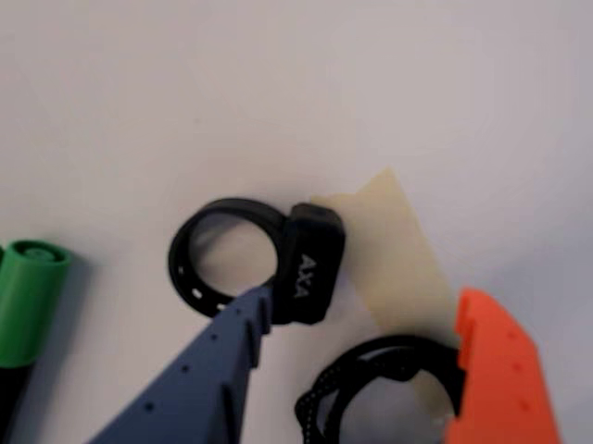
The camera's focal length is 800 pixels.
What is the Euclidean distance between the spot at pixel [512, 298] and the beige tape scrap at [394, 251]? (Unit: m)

roughly 0.030 m

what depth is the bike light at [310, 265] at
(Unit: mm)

roughly 167 mm

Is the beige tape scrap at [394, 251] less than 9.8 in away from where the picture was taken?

yes

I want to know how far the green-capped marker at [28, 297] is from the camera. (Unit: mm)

roughly 172 mm

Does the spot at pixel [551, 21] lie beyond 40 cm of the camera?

no

